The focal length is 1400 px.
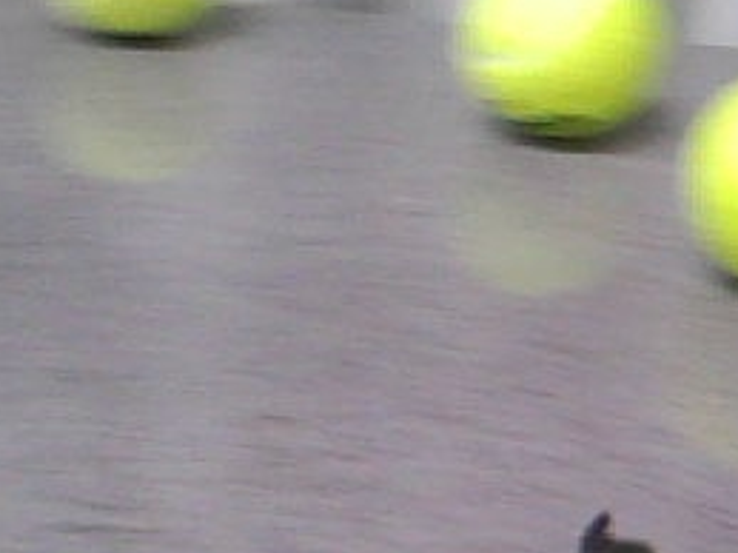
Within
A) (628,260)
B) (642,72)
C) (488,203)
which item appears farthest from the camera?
(642,72)

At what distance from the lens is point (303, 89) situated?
54.1 centimetres

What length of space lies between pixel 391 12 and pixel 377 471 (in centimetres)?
38.3

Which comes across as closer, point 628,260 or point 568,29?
point 628,260

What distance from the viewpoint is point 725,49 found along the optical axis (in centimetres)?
61.4

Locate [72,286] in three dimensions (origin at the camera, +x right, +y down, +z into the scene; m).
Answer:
(-0.079, 0.003, 0.397)

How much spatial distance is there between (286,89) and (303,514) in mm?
266

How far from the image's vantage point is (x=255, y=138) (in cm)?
49.8

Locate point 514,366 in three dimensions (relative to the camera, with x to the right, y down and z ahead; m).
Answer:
(0.037, 0.023, 0.360)

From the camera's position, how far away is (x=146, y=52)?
1.892 ft

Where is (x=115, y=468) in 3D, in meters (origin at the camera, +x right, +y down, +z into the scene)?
(-0.055, 0.042, 0.320)

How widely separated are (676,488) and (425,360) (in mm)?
79

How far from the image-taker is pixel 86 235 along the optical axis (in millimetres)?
427

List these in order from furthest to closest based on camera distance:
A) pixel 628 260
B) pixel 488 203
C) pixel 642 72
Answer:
pixel 642 72
pixel 488 203
pixel 628 260

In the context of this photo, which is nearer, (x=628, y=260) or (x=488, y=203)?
(x=628, y=260)

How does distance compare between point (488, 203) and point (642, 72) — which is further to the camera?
point (642, 72)

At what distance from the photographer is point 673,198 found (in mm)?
458

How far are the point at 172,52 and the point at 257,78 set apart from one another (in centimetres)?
4.5

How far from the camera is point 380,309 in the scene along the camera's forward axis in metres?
0.39

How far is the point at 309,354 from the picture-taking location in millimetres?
365

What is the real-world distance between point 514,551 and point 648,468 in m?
0.04

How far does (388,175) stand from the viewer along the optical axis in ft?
1.54

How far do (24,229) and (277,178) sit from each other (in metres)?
0.08
